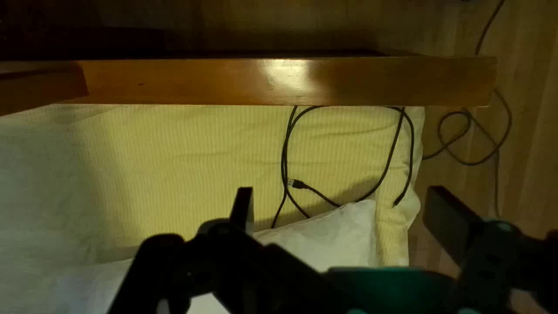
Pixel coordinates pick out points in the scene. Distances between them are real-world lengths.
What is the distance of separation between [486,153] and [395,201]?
3.140 ft

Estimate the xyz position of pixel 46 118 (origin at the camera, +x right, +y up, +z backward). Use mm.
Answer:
(-464, 79, -634)

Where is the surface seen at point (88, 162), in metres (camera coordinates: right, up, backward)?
(-0.399, -0.006, -0.662)

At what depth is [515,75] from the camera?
3.891 ft

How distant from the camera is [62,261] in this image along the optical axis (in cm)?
77.3

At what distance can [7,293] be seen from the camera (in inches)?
32.30

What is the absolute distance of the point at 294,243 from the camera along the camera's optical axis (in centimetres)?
51.5

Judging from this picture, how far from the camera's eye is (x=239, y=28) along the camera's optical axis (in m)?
1.15

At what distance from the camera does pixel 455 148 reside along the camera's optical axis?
1318mm

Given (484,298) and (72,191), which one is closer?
(484,298)

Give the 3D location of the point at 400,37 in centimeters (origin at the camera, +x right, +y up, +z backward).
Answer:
(41.4, 41.9, -110.7)

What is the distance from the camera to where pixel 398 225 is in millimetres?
603

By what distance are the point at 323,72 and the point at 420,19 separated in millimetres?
847

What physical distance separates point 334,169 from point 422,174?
0.95m

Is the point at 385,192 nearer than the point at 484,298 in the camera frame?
No

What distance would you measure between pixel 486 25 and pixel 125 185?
119.0cm

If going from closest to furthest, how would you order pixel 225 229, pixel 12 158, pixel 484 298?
1. pixel 484 298
2. pixel 225 229
3. pixel 12 158

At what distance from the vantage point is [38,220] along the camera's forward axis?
0.74 meters

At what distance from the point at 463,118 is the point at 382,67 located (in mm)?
1039

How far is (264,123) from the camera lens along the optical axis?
22.43 inches

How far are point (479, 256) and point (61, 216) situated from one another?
850mm

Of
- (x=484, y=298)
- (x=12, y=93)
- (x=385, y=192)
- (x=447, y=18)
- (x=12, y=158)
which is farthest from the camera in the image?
(x=447, y=18)

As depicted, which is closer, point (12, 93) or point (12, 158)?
point (12, 93)
